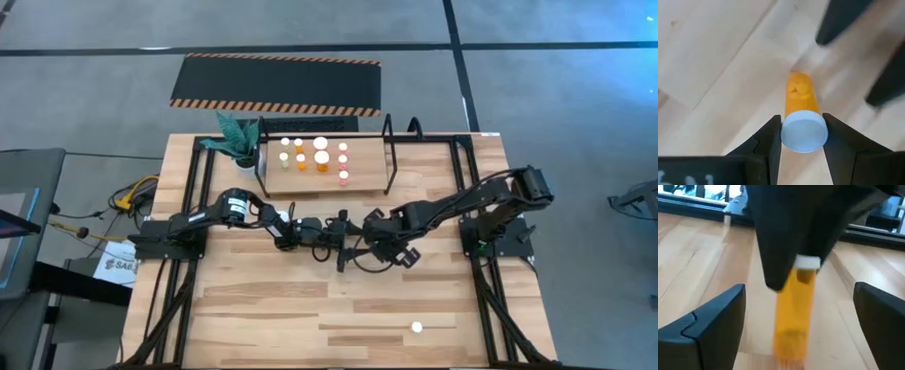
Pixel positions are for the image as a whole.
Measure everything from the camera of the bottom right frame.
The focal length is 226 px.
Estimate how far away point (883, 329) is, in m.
0.081
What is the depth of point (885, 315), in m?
0.079
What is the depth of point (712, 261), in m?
0.256
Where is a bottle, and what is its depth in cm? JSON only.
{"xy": [795, 314], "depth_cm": 13.9}
